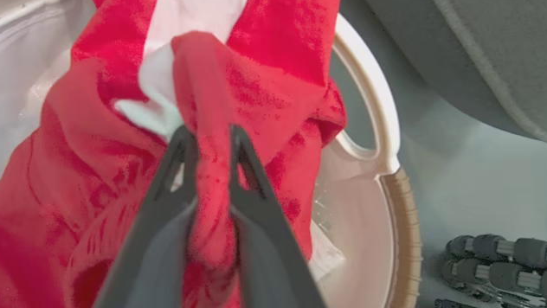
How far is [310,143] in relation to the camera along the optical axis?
0.189 m

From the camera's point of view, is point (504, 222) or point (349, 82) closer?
point (349, 82)

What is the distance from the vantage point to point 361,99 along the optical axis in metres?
0.211

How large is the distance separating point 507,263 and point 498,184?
0.626ft

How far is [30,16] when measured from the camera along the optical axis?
0.537ft

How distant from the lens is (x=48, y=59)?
0.193 metres

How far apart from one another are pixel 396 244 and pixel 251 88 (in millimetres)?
126

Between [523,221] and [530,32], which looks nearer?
[530,32]

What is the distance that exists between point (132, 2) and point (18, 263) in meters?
0.105

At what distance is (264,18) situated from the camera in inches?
6.49

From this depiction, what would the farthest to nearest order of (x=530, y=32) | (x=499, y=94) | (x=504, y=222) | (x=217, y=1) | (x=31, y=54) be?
(x=504, y=222) > (x=499, y=94) > (x=530, y=32) > (x=31, y=54) > (x=217, y=1)

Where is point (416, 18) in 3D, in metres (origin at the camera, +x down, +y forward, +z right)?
(-0.105, 0.336, 0.110)

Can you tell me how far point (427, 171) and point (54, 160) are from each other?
1.337ft

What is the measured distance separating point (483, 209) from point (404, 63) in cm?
18.7

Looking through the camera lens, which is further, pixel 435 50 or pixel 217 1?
pixel 435 50

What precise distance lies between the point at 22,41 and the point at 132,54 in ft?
0.240

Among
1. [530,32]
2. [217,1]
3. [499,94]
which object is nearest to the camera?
[217,1]

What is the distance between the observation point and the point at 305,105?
0.565 feet

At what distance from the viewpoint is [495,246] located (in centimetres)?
37.3

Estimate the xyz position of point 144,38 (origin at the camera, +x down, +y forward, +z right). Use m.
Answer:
(-0.042, 0.146, -0.046)

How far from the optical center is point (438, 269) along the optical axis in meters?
0.447

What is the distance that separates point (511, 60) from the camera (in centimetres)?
30.9

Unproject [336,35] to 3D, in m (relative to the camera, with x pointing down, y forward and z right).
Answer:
(-0.051, 0.183, 0.027)
